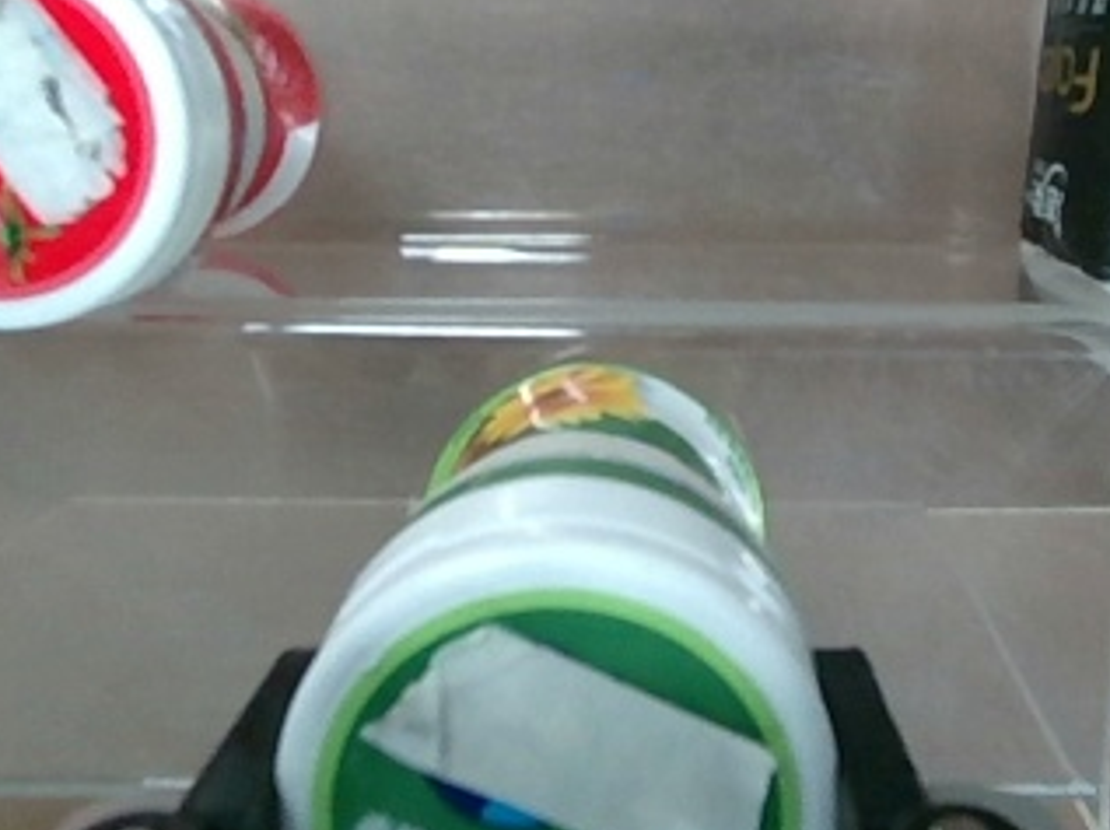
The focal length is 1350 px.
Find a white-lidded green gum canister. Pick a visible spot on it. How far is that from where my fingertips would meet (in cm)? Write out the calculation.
Where the fingertips would meet: at (579, 704), depth ≈ 15.5 cm
White-lidded green gum canister: at (558, 747), depth ≈ 12.2 cm
Ahead = object depth − fingertip depth = 12.2 − 15.5 = -3.3 cm
Right of the fingertips ≈ 0.0 cm
Down from the fingertips ≈ -0.7 cm
Straight-line distance = √(ahead² + right² + down²) = √((-3.3)² + 0.0² + (-0.7)²) = 3.4 cm
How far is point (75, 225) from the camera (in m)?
0.181
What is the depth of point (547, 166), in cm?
35.1
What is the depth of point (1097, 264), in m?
0.218
